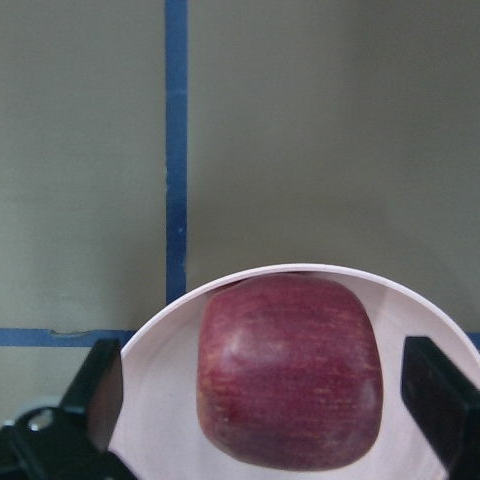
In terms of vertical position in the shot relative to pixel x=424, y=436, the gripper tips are further up.
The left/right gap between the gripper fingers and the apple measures 1.0 cm right.
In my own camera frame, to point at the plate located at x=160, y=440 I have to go down.
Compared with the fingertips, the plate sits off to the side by 4.7 cm left.
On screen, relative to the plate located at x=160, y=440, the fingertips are higher.
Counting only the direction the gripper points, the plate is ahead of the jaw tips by 6.6 cm.
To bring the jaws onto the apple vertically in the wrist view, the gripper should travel 1.0 cm down.
